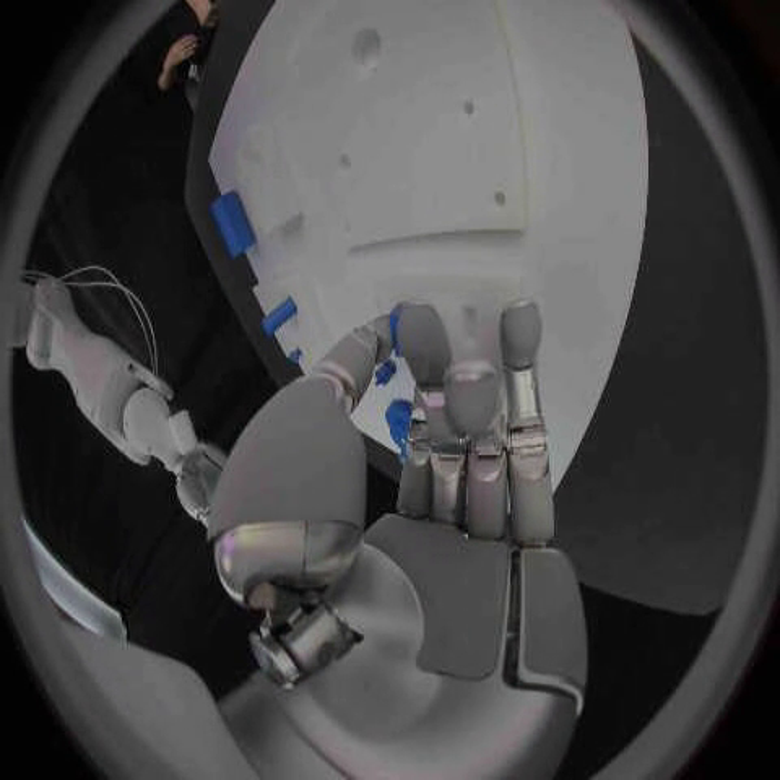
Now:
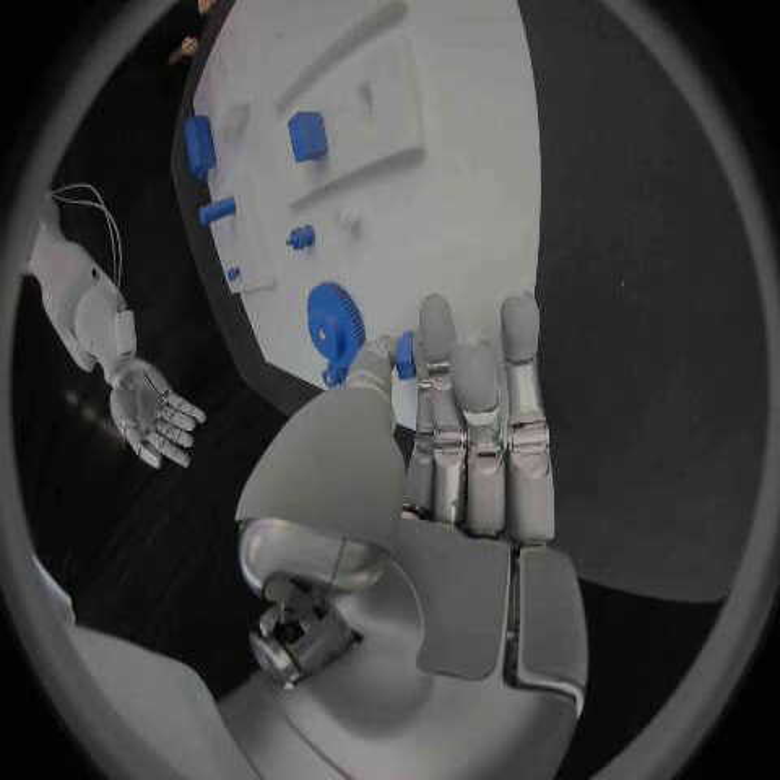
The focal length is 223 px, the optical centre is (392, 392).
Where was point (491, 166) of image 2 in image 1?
[566, 390]
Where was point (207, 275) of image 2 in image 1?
[245, 318]
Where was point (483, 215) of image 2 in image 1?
[551, 415]
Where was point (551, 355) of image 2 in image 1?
[579, 480]
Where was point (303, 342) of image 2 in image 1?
[372, 417]
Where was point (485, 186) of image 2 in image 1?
[558, 400]
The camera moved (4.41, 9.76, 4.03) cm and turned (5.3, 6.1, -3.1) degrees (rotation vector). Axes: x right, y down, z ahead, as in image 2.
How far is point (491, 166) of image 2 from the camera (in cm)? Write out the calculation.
Match in image 1: (566, 390)
Lens distortion: too large to triangulate
Estimated depth ≈ 7.6 cm
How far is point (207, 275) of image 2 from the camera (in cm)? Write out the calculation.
Match in image 1: (245, 318)
Lens distortion: too large to triangulate
Estimated depth ≈ 38.5 cm
